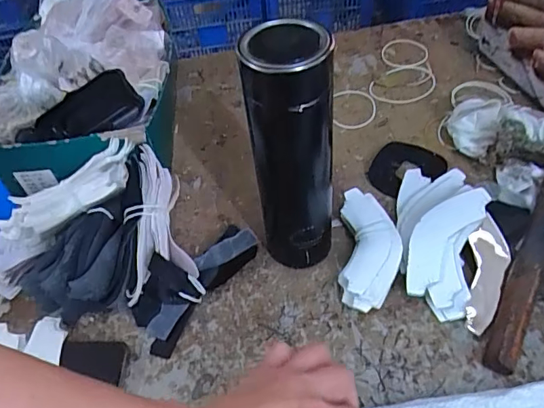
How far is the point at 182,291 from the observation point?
0.434 m

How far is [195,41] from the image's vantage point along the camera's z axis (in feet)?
6.217

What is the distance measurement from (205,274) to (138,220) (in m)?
0.078

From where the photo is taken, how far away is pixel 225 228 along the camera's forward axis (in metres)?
0.499

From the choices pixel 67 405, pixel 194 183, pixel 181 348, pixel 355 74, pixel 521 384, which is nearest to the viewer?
pixel 67 405

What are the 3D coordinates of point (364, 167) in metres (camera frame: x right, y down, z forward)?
(0.105, -0.041, 0.542)

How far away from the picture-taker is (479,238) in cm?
45.7

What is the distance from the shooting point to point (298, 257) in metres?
0.451

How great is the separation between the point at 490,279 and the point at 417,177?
0.422 feet

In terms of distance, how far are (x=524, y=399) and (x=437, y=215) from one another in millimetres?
164

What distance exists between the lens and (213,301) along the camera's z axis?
0.448m

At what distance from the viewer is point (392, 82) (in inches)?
25.25

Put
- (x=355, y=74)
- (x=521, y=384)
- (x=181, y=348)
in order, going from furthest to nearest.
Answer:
(x=355, y=74)
(x=181, y=348)
(x=521, y=384)

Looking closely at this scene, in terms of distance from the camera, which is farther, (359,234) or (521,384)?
(359,234)

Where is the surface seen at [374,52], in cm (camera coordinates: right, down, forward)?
(14.8, -21.9, 69.2)

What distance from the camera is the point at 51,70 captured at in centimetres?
47.6

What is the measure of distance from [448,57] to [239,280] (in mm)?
444

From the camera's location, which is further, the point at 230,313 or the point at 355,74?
the point at 355,74

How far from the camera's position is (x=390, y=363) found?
395 mm

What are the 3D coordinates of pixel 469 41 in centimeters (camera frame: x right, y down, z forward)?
(28.6, -23.6, 69.3)

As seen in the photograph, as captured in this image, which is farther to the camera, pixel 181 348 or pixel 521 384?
pixel 181 348

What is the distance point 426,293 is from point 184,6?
1588 millimetres

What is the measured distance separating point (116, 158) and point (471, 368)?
1.210 feet
